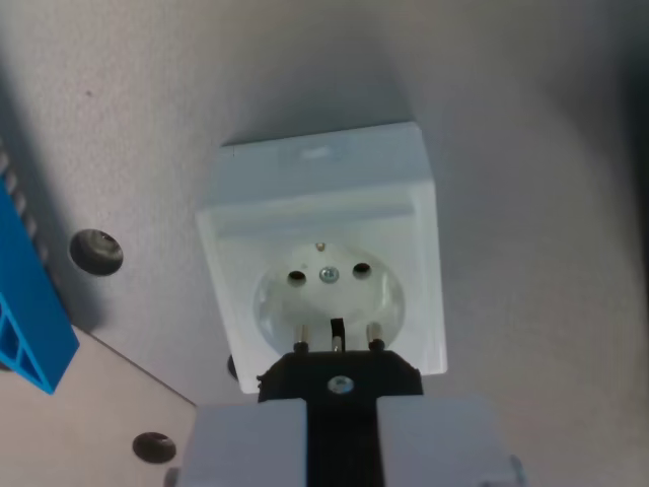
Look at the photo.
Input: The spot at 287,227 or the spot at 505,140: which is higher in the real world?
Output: The spot at 287,227.
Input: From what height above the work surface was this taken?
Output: 18.4cm.
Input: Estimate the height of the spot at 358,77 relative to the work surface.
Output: 0.0cm.
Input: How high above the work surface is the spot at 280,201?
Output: 4.5cm.
